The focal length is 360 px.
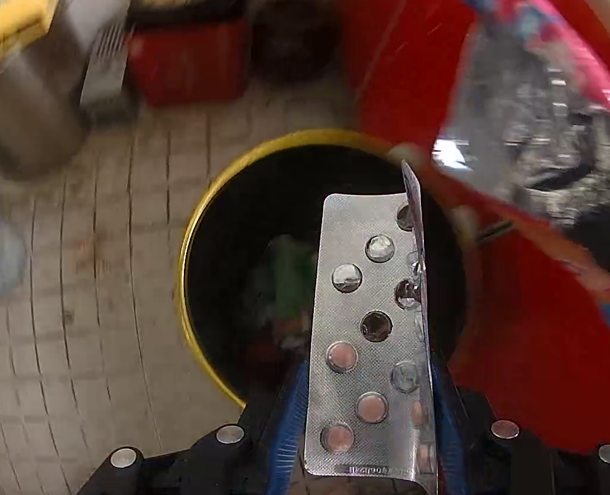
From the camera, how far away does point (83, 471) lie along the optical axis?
2.105 ft

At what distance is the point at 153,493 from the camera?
0.066 m

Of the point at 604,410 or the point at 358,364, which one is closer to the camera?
the point at 358,364

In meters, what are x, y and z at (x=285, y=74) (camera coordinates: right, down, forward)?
(-0.063, -0.452, 0.877)

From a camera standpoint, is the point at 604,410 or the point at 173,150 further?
the point at 173,150

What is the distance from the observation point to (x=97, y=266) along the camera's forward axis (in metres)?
0.779

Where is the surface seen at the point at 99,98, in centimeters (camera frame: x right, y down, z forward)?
(-49.4, -35.2, 70.8)

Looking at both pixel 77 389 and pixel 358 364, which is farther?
pixel 77 389

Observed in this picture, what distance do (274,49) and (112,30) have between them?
436 mm

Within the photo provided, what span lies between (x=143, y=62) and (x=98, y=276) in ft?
1.638

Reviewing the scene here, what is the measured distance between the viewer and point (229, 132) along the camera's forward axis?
0.887m

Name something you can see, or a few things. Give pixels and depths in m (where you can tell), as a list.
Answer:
- wrapper [527,126]
- yellow box [0,27]
- yellow-rimmed bin [196,221]
- metal can [18,121]
- dark pot [297,38]: 0.779 m
- silver blister pack [364,328]: 0.127 m

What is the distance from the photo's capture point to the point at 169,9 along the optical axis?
24.14 inches

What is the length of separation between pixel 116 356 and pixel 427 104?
0.814 metres

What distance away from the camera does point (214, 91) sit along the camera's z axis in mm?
858

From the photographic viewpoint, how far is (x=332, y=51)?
0.874 m

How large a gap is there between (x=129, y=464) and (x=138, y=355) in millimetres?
776

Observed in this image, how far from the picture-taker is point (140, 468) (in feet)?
0.218
